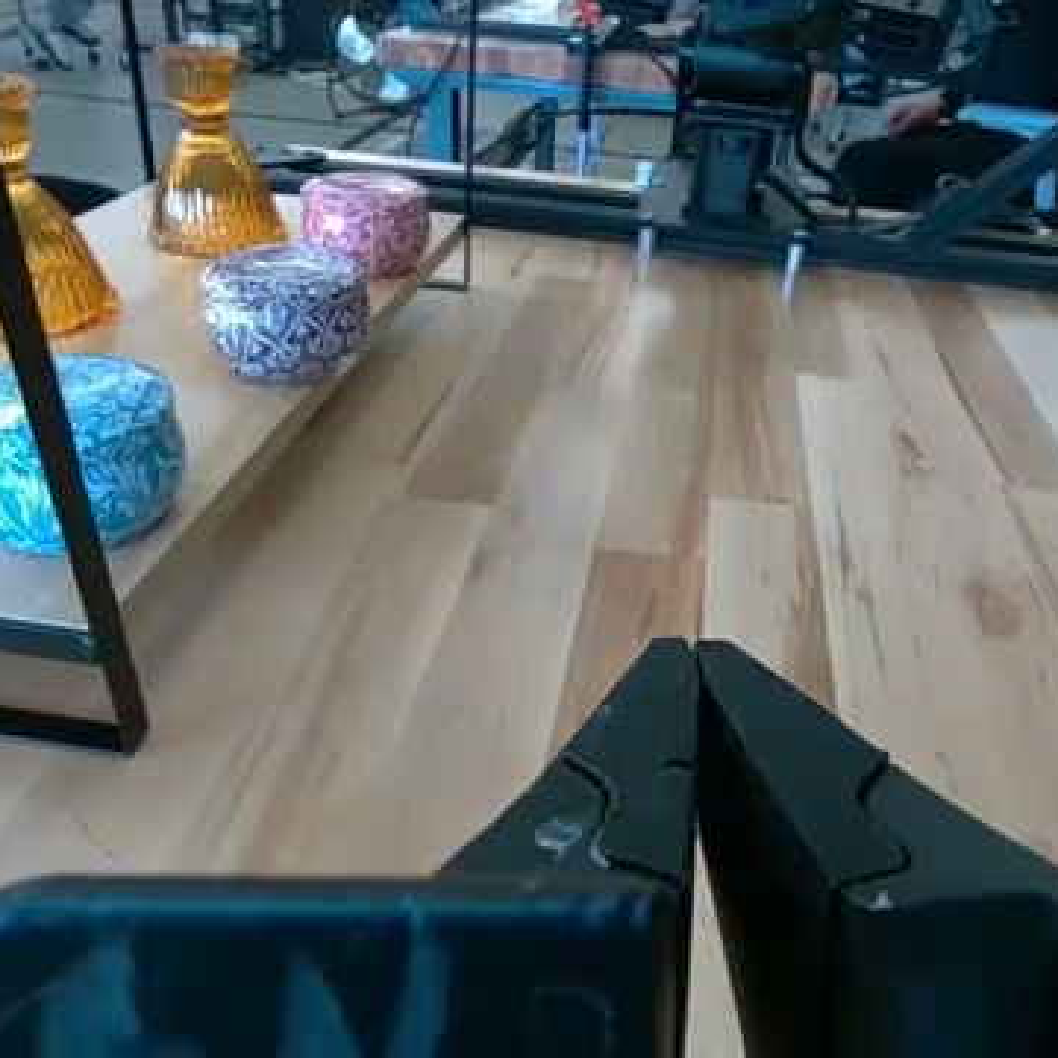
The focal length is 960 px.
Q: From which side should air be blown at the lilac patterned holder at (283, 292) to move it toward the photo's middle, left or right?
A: Left
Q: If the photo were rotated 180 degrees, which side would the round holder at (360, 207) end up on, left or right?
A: Right
